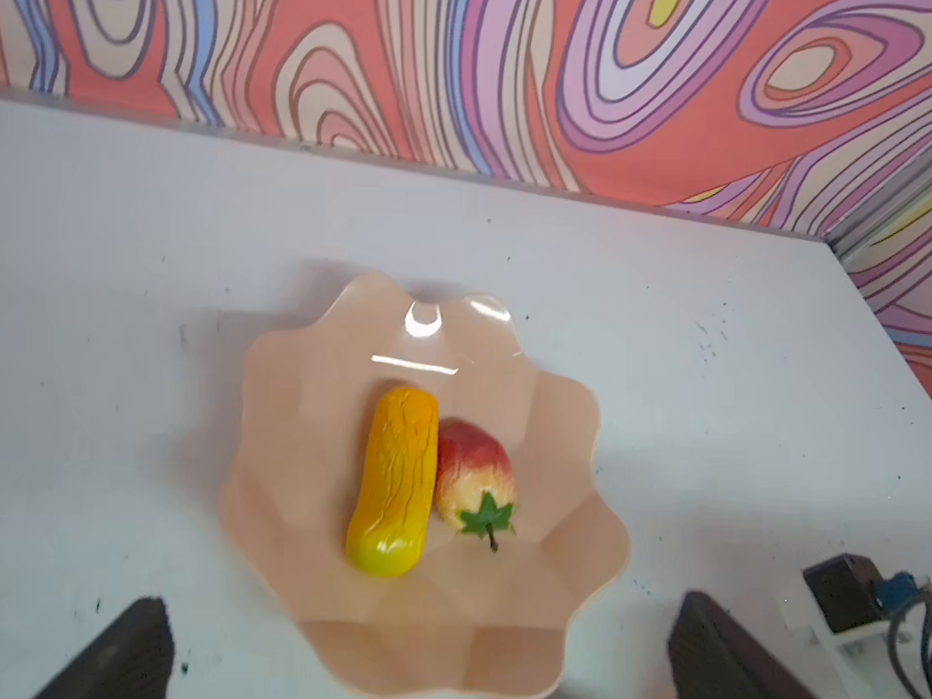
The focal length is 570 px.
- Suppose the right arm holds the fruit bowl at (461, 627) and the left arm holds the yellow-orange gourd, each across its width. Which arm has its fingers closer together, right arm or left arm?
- Left arm.
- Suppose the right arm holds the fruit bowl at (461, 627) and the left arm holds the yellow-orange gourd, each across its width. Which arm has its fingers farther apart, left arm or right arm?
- Right arm.
